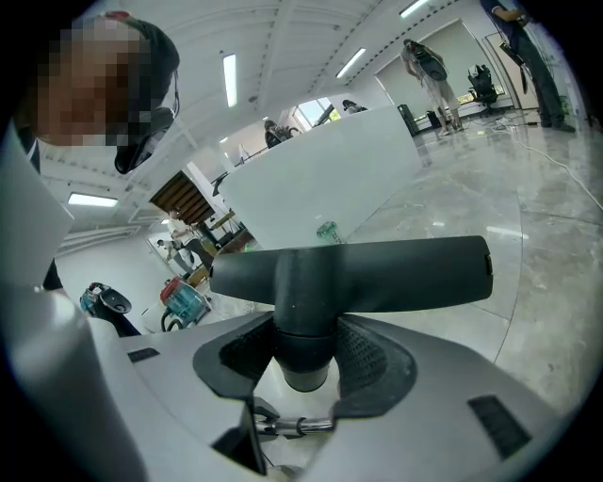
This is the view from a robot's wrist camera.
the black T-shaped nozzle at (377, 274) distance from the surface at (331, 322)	47 millimeters.
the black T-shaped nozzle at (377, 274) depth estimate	94 millimeters.
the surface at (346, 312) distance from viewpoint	98 millimeters.
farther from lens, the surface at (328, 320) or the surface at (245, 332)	The surface at (328, 320).
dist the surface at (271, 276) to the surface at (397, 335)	92 millimeters.
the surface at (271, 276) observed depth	108 millimeters.
